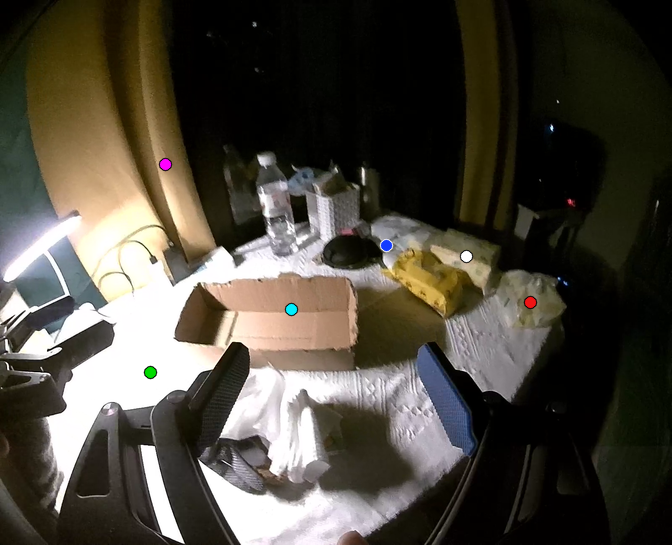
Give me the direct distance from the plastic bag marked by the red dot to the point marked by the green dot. 64.2 centimeters.
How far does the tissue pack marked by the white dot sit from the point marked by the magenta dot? 55.0 centimeters.
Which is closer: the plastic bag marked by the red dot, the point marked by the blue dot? The plastic bag marked by the red dot.
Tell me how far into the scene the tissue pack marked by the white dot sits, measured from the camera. 40.7 centimeters.
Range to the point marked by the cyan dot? 42.1 centimeters.
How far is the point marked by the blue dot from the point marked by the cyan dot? 24.8 centimeters.
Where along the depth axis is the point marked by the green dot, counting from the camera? 32.2 centimeters.
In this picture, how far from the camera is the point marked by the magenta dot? 34.9 centimeters.
